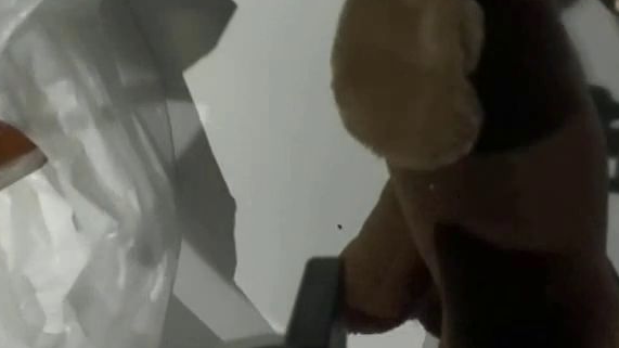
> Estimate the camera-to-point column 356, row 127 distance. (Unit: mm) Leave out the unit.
168
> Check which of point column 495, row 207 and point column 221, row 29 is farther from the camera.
point column 221, row 29
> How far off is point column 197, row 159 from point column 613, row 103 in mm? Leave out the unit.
155
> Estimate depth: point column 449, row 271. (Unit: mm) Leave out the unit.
193
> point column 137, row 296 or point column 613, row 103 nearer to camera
point column 613, row 103
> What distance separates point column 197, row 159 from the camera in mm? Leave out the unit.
310
